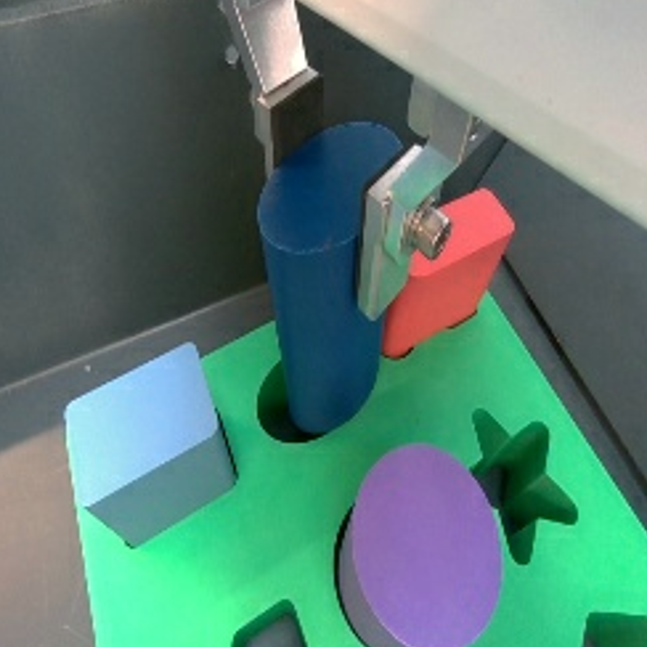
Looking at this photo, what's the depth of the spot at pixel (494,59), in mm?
68mm
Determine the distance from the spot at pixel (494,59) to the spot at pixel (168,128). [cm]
20.0cm
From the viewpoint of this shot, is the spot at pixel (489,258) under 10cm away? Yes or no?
no
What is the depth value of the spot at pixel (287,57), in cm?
13.8cm
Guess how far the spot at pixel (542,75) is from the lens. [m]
0.064m
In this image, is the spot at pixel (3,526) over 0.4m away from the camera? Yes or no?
no
